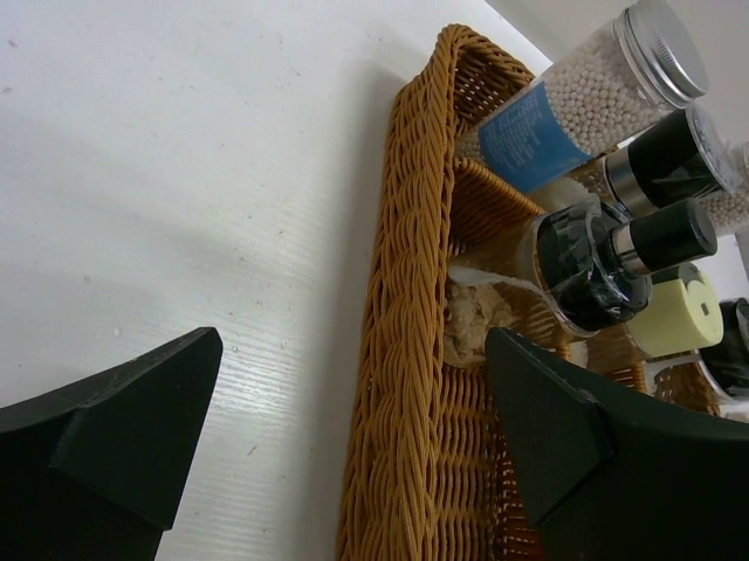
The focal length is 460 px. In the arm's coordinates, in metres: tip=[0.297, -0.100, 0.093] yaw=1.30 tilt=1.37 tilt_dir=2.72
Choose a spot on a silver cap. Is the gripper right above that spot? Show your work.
Silver cap: at (659, 43)
Spot straight below the gripper: (253, 384)
Error right in the picture ≈ 0.115 m
Error up in the picture ≈ 0.143 m
Picture right, in the arm's axes = (cos(yaw), sin(yaw)) = (cos(1.30), sin(1.30)) = (0.267, 0.964)
Picture up, in the arm's axes = (-sin(yaw), cos(yaw)) = (-0.964, 0.267)
Move = error right × picture right + error up × picture up = 0.115 × (0.267, 0.964) + 0.143 × (-0.964, 0.267) = (-0.107, 0.149) m
New position = tip + move = (0.297, -0.100) + (-0.107, 0.149) = (0.190, 0.049) m
Length of the move = √((-0.107)² + 0.149²) = 0.183 m
Lined up (within 0.02 m)? 0.183 ≥ 0.02, so no
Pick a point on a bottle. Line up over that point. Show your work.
Bottle: at (570, 269)
Spot straight below the gripper: (253, 384)
Error right in the picture ≈ 0.091 m
Error up in the picture ≈ 0.040 m
Picture right, in the arm's axes = (cos(yaw), sin(yaw)) = (cos(1.30), sin(1.30)) = (0.267, 0.964)
Picture up, in the arm's axes = (-sin(yaw), cos(yaw)) = (-0.964, 0.267)
Move = error right × picture right + error up × picture up = 0.091 × (0.267, 0.964) + 0.040 × (-0.964, 0.267) = (-0.014, 0.098) m
New position = tip + move = (0.297, -0.100) + (-0.014, 0.098) = (0.283, -0.002) m
Length of the move = √((-0.014)² + 0.098²) = 0.099 m
Lined up before the move (within 0.02 m)? 0.099 ≥ 0.02, so no
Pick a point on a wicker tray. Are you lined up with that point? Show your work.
Wicker tray: at (430, 493)
Spot straight below the gripper: (253, 384)
Error right in the picture ≈ 0.054 m
Error up in the picture ≈ -0.046 m
Picture right, in the arm's axes = (cos(yaw), sin(yaw)) = (cos(1.30), sin(1.30)) = (0.267, 0.964)
Picture up, in the arm's axes = (-sin(yaw), cos(yaw)) = (-0.964, 0.267)
Move = error right × picture right + error up × picture up = 0.054 × (0.267, 0.964) + (-0.046) × (-0.964, 0.267) = (0.059, 0.040) m
New position = tip + move = (0.297, -0.100) + (0.059, 0.040) = (0.356, -0.060) m
Length of the move = √(0.059² + 0.040²) = 0.071 m
Lined up (within 0.02 m)? 0.071 ≥ 0.02, so no
